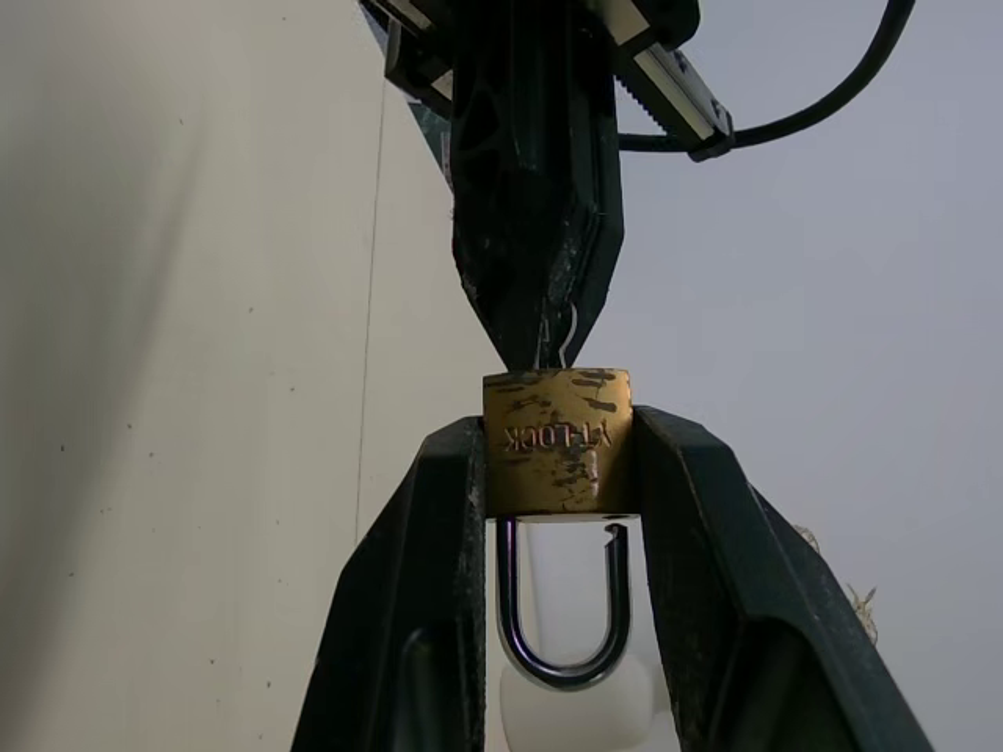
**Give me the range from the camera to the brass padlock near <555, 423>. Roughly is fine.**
9 centimetres.

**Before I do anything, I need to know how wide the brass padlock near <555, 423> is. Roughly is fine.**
2 centimetres.

